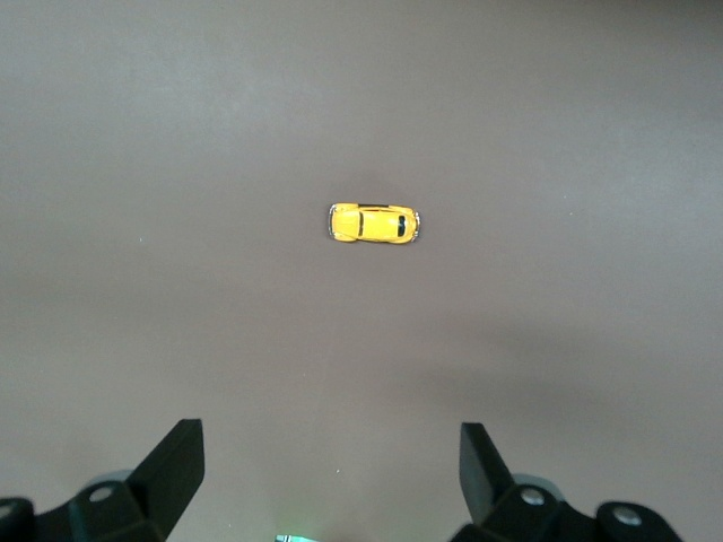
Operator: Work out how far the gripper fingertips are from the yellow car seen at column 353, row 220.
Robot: Estimated at 39 centimetres.
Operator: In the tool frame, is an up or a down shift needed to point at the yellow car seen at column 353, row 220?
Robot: Go up.
